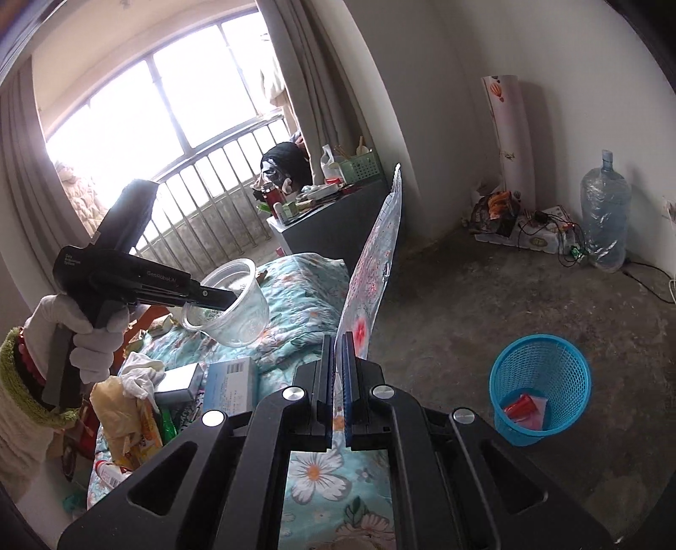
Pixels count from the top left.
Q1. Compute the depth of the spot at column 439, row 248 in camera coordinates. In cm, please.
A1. 126.1 cm

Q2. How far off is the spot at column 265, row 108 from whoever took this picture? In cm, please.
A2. 202.6 cm

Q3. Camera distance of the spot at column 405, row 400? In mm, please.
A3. 69 mm

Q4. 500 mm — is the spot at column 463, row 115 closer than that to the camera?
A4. no

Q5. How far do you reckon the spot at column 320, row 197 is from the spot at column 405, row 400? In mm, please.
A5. 1238 mm

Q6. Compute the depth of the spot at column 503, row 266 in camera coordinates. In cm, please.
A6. 97.5 cm

